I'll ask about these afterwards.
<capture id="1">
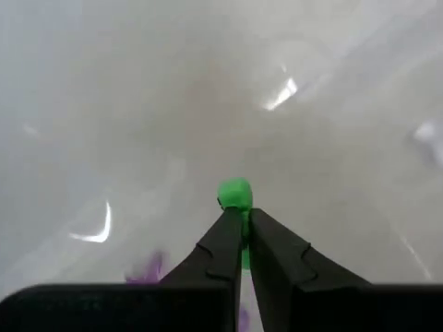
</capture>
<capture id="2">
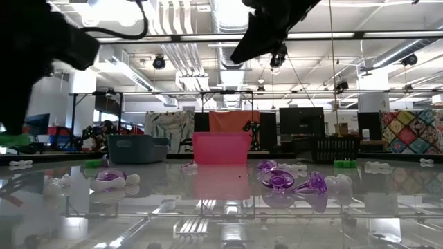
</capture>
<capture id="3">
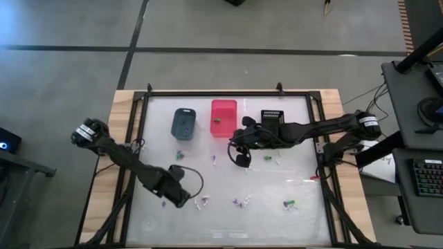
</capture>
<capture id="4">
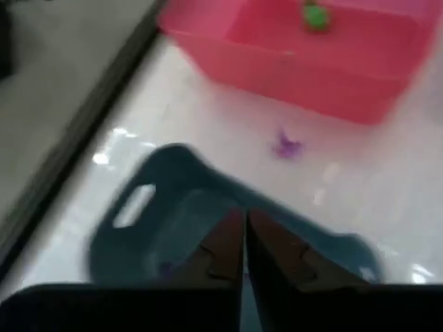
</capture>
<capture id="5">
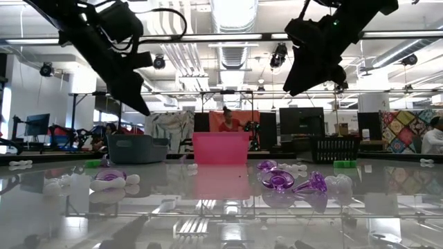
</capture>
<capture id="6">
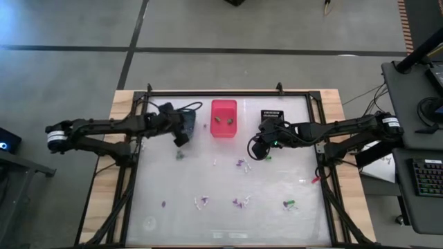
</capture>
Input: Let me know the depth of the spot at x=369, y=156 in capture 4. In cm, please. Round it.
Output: approx. 21 centimeters
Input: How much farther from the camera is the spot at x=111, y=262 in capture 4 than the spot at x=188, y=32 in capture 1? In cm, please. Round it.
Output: 6 centimeters
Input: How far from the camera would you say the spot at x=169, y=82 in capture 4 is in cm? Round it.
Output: approx. 29 centimeters
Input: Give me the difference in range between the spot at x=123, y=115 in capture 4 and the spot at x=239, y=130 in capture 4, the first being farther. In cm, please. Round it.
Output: approx. 4 centimeters
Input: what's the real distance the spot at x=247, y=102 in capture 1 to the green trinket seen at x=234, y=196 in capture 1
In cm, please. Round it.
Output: approx. 5 centimeters
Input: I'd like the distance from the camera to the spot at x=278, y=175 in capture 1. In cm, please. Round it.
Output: approx. 15 centimeters
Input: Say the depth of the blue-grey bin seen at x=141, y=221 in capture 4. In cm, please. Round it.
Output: approx. 21 centimeters
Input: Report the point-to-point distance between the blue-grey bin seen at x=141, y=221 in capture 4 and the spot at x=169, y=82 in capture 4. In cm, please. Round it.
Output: approx. 15 centimeters
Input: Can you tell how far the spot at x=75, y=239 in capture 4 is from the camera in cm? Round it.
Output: approx. 26 centimeters
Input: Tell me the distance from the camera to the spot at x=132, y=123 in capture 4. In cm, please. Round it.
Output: approx. 29 centimeters
